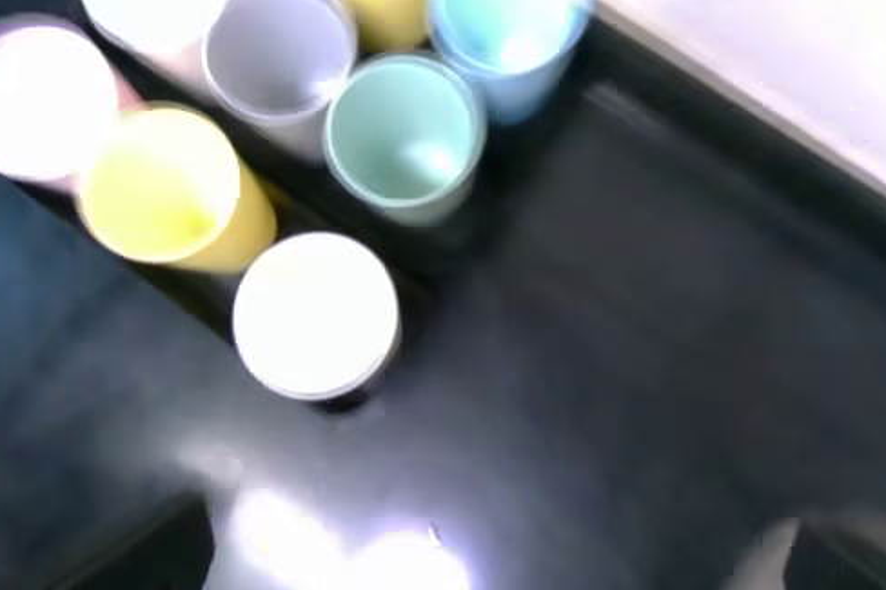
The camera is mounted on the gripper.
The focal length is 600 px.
[request] Forward gap along the approach axis between gripper tips and the white cup at column 315, row 313?
[reply] 19.4 centimetres
[request] Quick one: lateral offset from the jaws to the white cup at column 315, row 313?
[reply] Left by 9.6 centimetres
